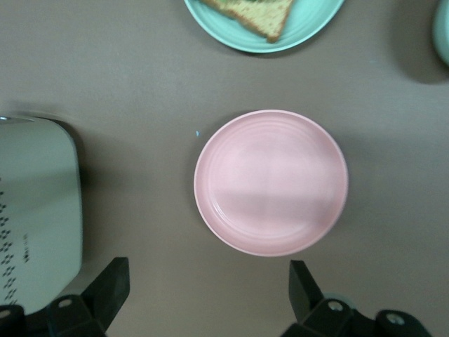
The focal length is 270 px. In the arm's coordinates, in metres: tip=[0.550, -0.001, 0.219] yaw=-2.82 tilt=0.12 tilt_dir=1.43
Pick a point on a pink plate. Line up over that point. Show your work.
Pink plate: at (271, 182)
Spot straight below the gripper: (227, 185)
Offset right in the image ≈ 0.061 m
Offset up in the image ≈ 0.003 m
Image right, in the arm's axes = (cos(yaw), sin(yaw)) = (cos(-2.82), sin(-2.82)) = (-0.949, -0.316)
Image up, in the arm's axes = (-sin(yaw), cos(yaw)) = (0.316, -0.949)
Move = offset right × image right + offset up × image up = 0.061 × (-0.949, -0.316) + 0.003 × (0.316, -0.949) = (-0.057, -0.022) m
Target = tip + move = (0.550, -0.001) + (-0.057, -0.022) = (0.493, -0.023) m
Distance to move = √((-0.057)² + (-0.022)²) = 0.061 m
Lined up already (within 0.02 m)? 0.061 ≥ 0.02, so no
